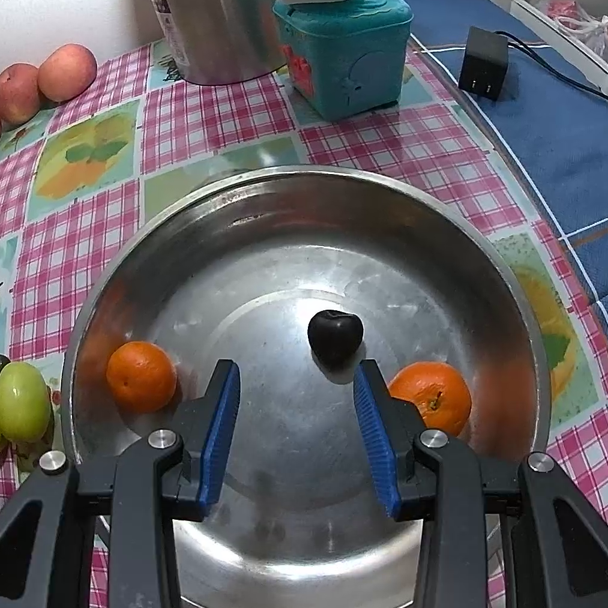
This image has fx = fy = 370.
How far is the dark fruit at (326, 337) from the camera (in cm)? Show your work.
Actual span ~ 2.4 cm
Endpoints: (307, 333), (359, 346)
Span in pixels = sqrt((359 - 307)**2 + (346 - 333)**2) = 54 px
Distance from the camera = focal length * actual span / span in pixels = 370 * 2.4 / 54 = 16.4 cm
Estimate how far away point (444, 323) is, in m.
0.176
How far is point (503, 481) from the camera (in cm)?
6.2
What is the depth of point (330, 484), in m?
0.152
